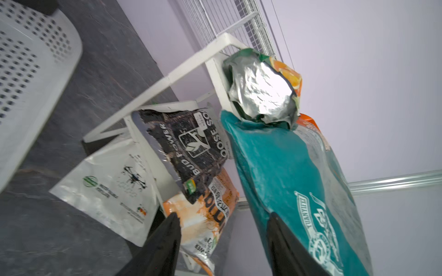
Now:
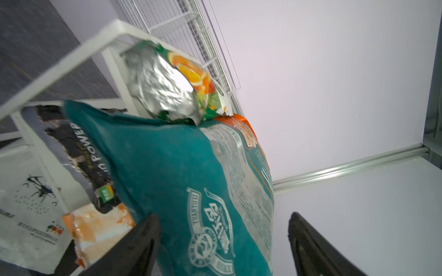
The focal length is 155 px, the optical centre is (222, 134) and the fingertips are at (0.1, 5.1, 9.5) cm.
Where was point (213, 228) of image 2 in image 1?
[324, 234]
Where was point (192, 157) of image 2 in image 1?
[295, 161]
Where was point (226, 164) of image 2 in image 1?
[320, 168]
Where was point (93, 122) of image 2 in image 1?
[232, 129]
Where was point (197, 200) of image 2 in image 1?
[305, 204]
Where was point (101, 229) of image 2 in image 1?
[187, 217]
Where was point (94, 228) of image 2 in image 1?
[182, 215]
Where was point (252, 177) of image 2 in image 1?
[336, 183]
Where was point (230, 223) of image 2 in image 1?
[333, 231]
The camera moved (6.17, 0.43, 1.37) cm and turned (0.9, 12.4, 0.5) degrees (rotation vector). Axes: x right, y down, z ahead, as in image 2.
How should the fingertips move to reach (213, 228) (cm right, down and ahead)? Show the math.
In image 1: (324, 234)
Lens distortion: small
Without the rotation = (324, 234) rotated by (-0.9, -12.4, -0.5) degrees = (283, 226)
Parallax in x = 283 - 213 = 70 px
Pixels from centre = 283 - 222 = 61 px
Depth = (focal length * move right - pixels from centre * move ahead) / parallax = (155 * 6.17 - 61 * 1.37) / 70 = (956.35 - 83.57) / 70 = 872.78 / 70 = 12.5 cm
Right of the camera ~ -0.7 cm
Down from the camera ~ 7.1 cm
Offset = (right, down, depth) - fingertips = (-0.7, 7.1, 12.5) - (0.1, 5.1, 9.5) = (-0.8, 2.0, 3.0) cm
Between the fingers? no
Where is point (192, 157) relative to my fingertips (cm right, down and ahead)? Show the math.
In image 1: (295, 161)
Lens distortion: small
Without the rotation = (295, 161) rotated by (-0.9, -12.4, -0.5) degrees = (258, 161)
Parallax in x = 258 - 192 = 66 px
Pixels from centre = 258 - 222 = 36 px
Depth = (focal length * move right - pixels from centre * move ahead) / parallax = (155 * 6.17 - 36 * 1.37) / 66 = (956.35 - 49.32) / 66 = 907.03 / 66 = 13.7 cm
Right of the camera = (x - centre x) * depth / focal length = (192 - 222) * 13.7 / 155 = -2.7 cm
Down from the camera = (y - centre y) * depth / focal length = (157 - 134) * 13.7 / 155 = 2.0 cm
Offset = (right, down, depth) - fingertips = (-2.7, 2.0, 13.7) - (0.1, 5.1, 9.5) = (-2.8, -3.1, 4.2) cm
Between the fingers? no
